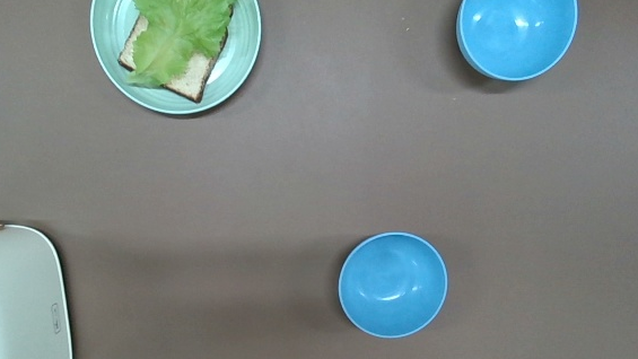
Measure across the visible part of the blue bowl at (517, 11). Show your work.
Actual span ≈ 12.9 cm
Opposite edges: (461, 6), (575, 29)
Apparent span = √((575 − 461)² + (29 − 6)²) = 116 px
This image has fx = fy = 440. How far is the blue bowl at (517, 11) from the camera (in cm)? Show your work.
Depth = focal length × actual span ÷ apparent span = 440 × 12.9 ÷ 116 = 48.9 cm
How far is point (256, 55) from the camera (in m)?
0.54
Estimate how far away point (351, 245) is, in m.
0.58
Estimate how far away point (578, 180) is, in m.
0.57
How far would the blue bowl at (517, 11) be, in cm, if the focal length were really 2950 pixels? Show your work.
Depth = focal length × actual span ÷ apparent span = 2950 × 12.9 ÷ 116 = 328.1 cm
